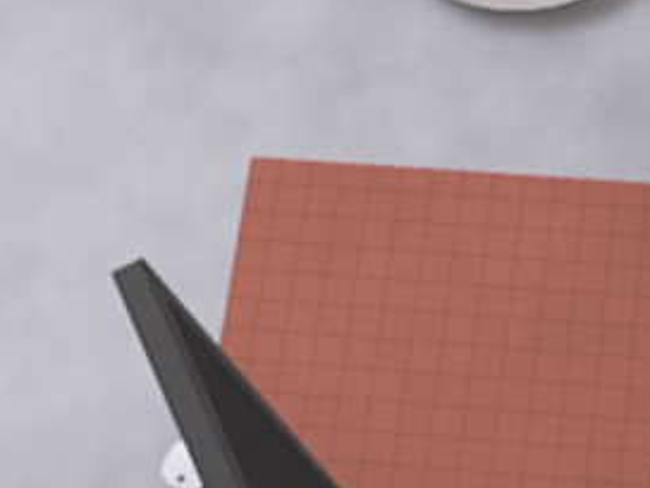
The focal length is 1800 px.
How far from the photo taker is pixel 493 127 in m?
0.903

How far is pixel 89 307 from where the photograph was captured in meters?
0.911

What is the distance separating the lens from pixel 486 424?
0.850 metres

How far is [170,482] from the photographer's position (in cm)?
86.7
